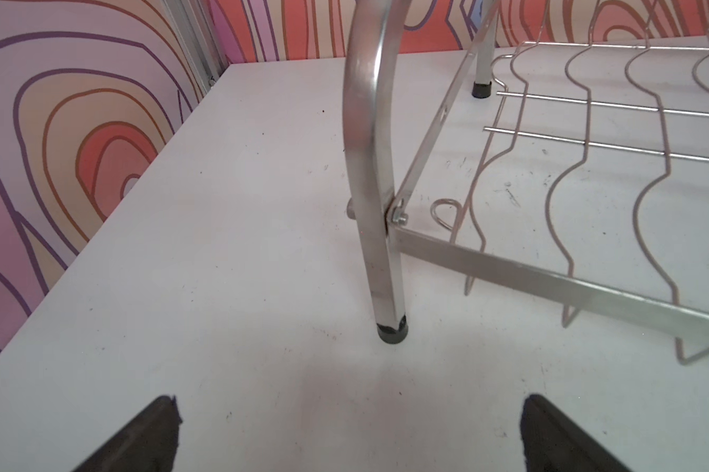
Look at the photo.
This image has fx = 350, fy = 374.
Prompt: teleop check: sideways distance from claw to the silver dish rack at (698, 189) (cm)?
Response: right: 21.5

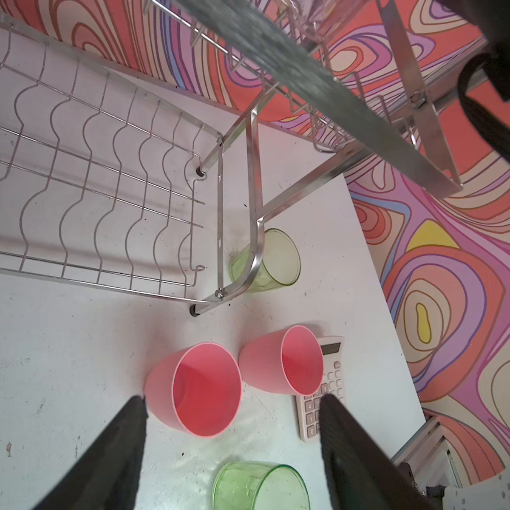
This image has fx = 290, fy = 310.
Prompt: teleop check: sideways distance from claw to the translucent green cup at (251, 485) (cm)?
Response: right: 2.1

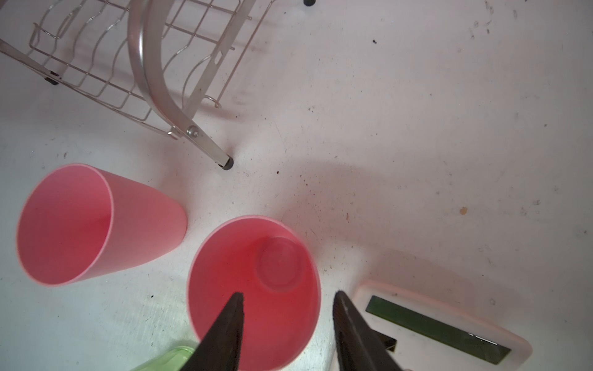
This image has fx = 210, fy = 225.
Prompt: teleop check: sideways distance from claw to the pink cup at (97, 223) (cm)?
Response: left: 17.4

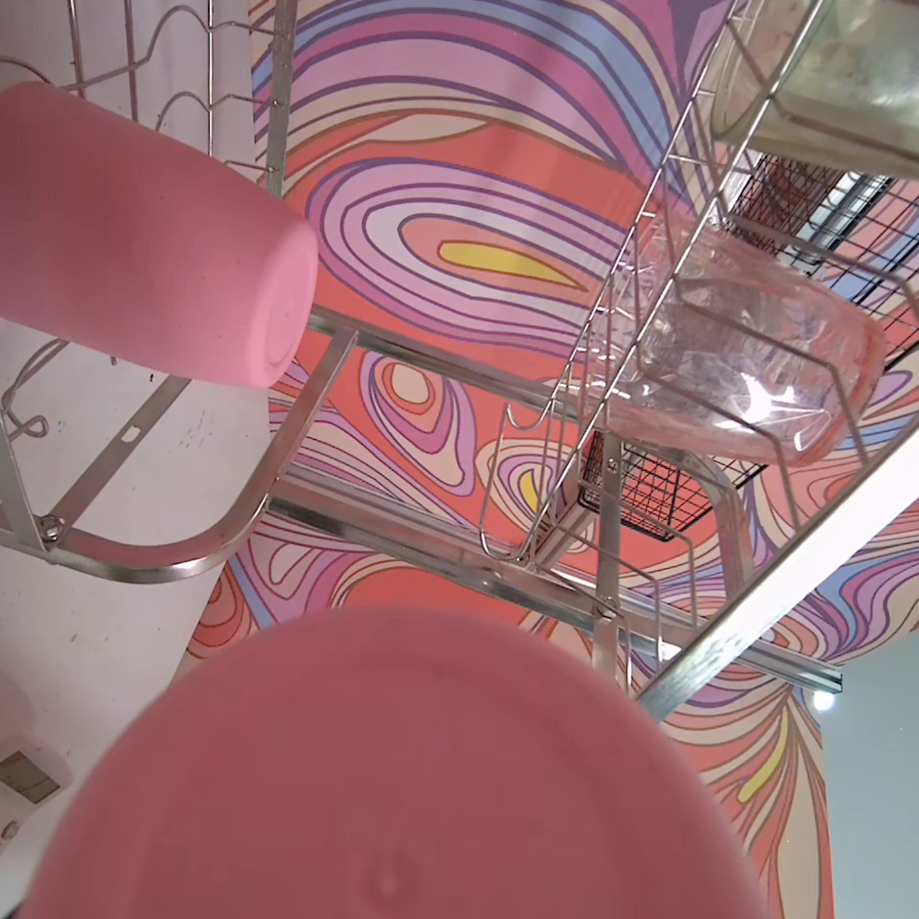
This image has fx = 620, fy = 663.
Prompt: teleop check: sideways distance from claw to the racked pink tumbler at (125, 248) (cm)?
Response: left: 7.8

